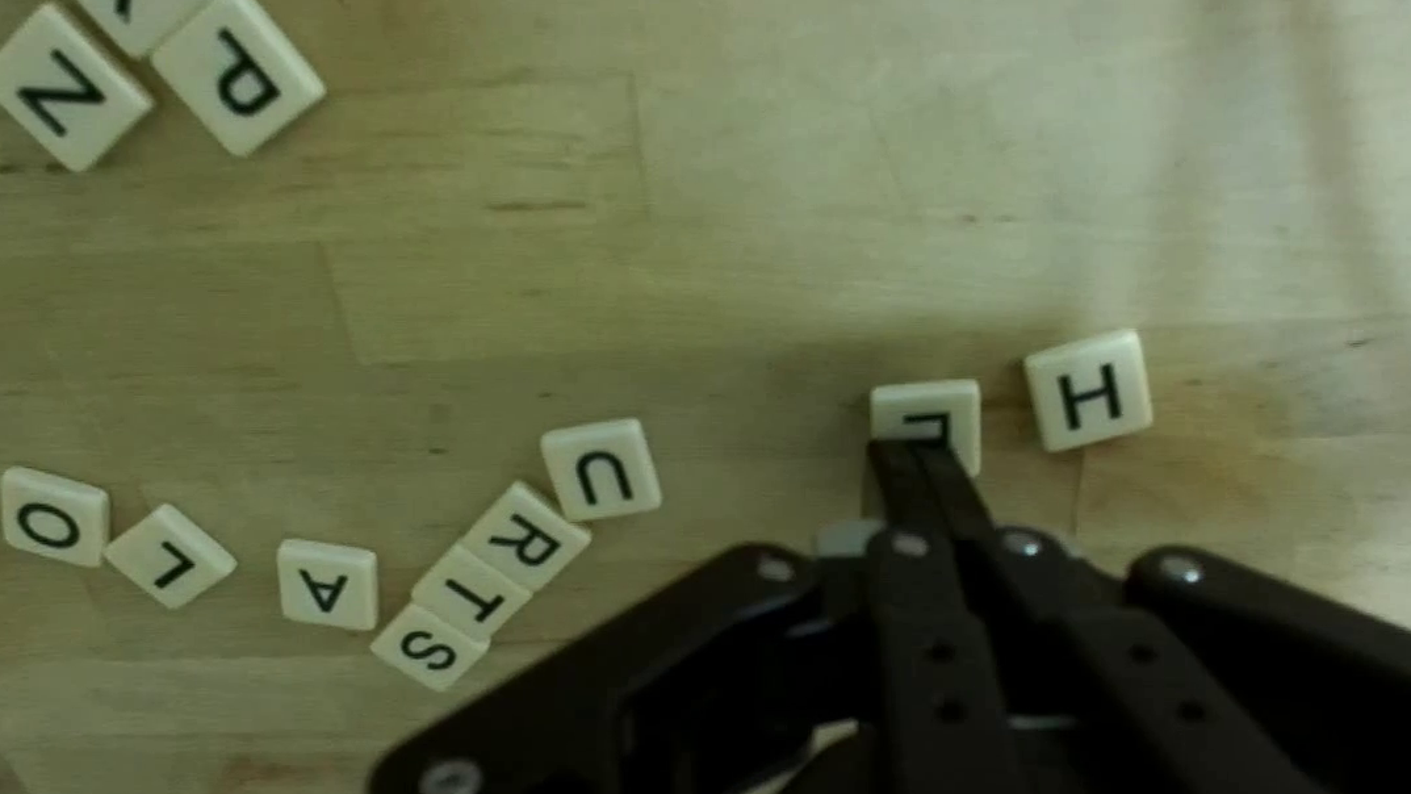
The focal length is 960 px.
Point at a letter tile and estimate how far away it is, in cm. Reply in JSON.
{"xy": [929, 406], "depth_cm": 16.9}
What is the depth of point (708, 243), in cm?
15.9
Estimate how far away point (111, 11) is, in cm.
14.0
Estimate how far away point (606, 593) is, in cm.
19.7
